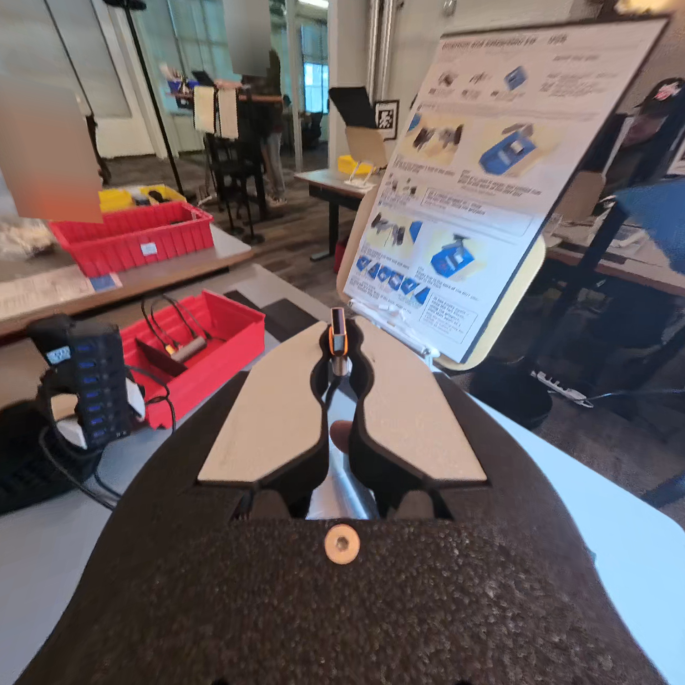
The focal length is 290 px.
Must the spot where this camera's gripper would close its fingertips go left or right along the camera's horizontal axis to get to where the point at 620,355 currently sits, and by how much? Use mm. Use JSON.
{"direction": "right", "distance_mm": 1716}

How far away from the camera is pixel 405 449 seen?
0.229ft

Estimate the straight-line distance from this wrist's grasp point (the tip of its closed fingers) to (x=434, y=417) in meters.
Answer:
0.076

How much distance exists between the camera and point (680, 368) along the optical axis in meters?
1.748

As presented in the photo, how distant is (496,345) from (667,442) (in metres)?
0.871

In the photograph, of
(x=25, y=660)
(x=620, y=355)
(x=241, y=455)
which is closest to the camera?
(x=241, y=455)

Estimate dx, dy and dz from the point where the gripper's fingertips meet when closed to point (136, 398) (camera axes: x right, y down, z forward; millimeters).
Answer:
(-291, 87, 262)

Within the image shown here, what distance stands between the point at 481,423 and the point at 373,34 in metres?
5.922

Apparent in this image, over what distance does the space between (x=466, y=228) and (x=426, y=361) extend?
0.217 m

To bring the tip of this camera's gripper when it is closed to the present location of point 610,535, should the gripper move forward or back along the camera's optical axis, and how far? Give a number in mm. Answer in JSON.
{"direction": "forward", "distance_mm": 282}

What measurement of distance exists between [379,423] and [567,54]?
1.795ft

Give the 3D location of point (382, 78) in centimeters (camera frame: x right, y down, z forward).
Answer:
(59.0, -392.1, 426.5)

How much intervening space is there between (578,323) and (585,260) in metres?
1.343

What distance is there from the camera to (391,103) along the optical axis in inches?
106.59

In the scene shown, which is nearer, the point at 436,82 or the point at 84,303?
the point at 436,82

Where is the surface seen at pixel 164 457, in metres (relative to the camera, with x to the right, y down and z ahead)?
(-0.042, 0.027, 0.068)

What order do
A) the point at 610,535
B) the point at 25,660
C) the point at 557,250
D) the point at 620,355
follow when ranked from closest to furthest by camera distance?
the point at 25,660
the point at 610,535
the point at 557,250
the point at 620,355

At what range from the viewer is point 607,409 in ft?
4.937

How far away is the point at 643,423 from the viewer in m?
1.440

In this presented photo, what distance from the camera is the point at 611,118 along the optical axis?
13.21 inches

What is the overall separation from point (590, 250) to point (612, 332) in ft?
3.373

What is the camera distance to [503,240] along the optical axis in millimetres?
408

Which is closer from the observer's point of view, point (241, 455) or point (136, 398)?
point (241, 455)

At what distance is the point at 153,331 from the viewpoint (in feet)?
2.071

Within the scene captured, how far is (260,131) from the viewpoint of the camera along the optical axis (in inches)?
124.39

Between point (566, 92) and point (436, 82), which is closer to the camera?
point (566, 92)

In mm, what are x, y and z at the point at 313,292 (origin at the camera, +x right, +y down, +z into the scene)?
(-240, -412, 2343)
